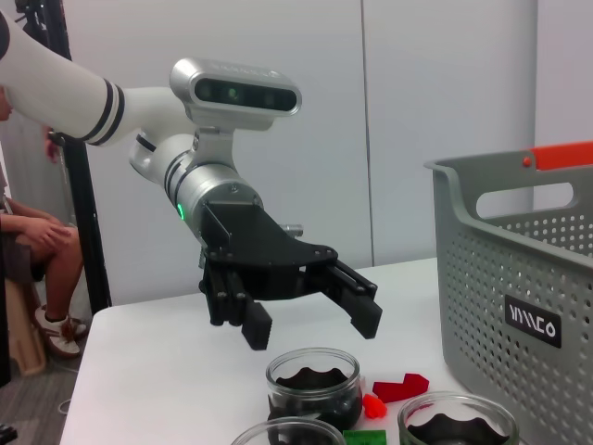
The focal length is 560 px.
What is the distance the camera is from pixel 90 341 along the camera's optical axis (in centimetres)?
65.8

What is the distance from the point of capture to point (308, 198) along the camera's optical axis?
2.739 feet

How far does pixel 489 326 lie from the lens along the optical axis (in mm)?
427

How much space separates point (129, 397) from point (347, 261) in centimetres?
43.1

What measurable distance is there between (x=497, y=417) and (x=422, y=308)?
0.972 ft

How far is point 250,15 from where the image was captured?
0.749 meters

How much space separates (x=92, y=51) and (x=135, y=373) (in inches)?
16.14

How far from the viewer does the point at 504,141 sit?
0.882 metres

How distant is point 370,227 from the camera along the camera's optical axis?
87.0 cm

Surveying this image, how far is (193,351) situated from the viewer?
609 millimetres

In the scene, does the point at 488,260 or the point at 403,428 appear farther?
the point at 488,260

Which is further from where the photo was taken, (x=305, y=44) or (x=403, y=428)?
(x=305, y=44)

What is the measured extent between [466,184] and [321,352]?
0.211m

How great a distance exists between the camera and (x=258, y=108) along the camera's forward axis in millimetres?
418

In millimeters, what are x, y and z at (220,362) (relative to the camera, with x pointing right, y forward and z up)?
(-83, 576, -142)

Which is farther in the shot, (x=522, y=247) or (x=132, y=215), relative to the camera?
(x=132, y=215)

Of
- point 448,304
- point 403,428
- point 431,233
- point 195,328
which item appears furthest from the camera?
point 431,233

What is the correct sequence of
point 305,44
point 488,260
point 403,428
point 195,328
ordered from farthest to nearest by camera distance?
point 305,44 → point 195,328 → point 488,260 → point 403,428

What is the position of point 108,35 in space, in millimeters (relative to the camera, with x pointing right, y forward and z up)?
(-245, 718, 239)

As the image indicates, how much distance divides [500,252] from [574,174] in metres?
0.222

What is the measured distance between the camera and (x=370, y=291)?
14.88 inches

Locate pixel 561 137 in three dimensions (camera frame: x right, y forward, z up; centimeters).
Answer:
(37.1, 81.2, 12.4)

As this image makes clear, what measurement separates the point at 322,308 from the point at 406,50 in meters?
0.391
